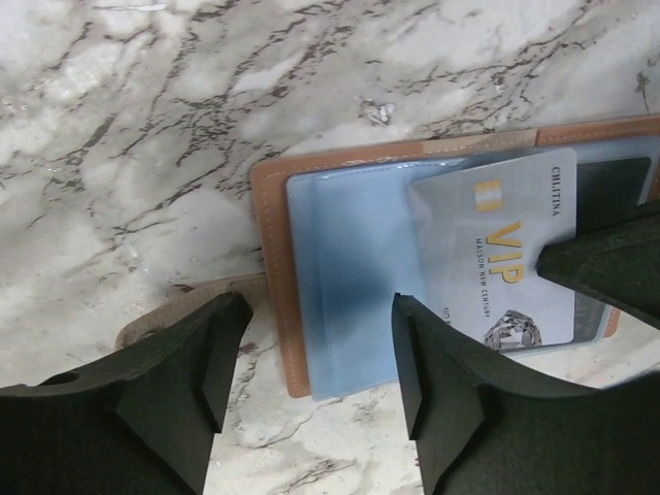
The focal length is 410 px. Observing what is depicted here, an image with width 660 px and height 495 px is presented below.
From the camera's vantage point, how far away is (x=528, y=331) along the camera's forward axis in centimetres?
16.7

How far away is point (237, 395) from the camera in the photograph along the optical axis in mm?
177

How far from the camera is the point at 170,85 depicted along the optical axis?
0.115 metres

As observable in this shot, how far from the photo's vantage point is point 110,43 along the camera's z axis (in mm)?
108

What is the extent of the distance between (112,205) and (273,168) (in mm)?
53

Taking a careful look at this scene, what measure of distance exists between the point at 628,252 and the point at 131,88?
159mm

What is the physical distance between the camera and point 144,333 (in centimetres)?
15.2

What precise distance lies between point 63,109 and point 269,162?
0.060m

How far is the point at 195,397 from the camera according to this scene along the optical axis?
0.098m

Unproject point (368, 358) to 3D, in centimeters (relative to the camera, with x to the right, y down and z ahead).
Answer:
(1.5, 4.4, 16.9)

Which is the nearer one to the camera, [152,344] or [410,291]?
[152,344]

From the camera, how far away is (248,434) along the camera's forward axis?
19.0 centimetres

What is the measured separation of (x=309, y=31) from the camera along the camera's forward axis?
0.116m

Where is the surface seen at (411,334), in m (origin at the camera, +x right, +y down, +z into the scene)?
(0.021, 0.022, 0.110)

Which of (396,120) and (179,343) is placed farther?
(396,120)

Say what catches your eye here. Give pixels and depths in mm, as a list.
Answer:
- pale VIP credit card [505,259]: 149 mm
- blue pocket [351,279]: 153 mm

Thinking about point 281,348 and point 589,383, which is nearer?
point 281,348

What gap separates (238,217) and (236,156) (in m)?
0.021
